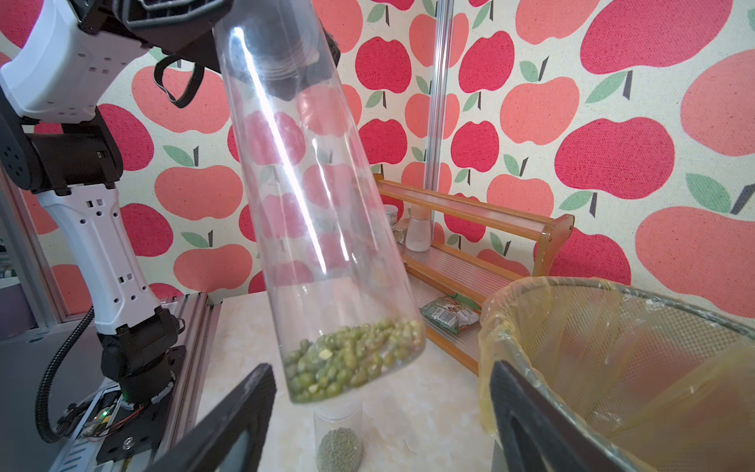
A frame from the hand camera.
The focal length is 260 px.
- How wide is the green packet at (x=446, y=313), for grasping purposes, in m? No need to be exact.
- 0.11 metres
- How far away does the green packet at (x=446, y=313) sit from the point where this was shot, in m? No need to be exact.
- Its depth is about 0.63 metres.
